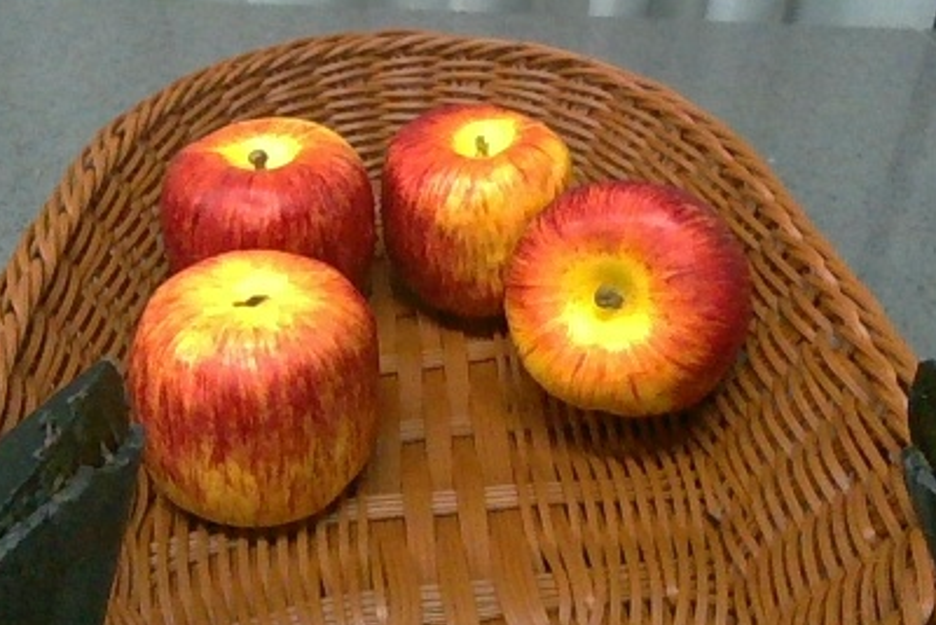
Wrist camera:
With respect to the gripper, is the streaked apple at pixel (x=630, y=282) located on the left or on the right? right
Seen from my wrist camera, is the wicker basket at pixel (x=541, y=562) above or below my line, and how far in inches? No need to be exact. down: 6 in
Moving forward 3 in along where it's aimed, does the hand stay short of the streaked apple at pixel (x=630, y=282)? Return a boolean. true
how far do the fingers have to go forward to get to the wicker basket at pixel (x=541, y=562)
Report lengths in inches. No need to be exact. 3 in
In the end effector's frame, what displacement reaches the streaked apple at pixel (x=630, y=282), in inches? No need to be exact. right: 2 in, down: 3 in and forward: 5 in
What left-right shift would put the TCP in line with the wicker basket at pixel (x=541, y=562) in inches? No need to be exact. right: 1 in
